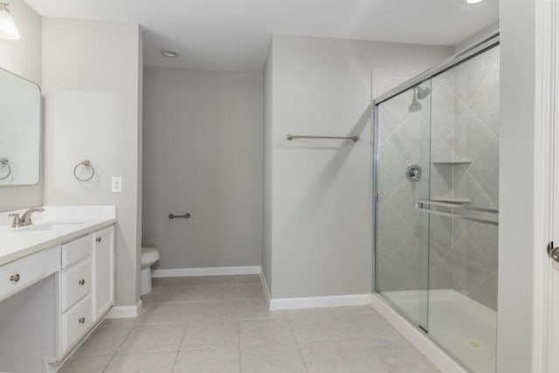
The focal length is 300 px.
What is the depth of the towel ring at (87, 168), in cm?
244.1
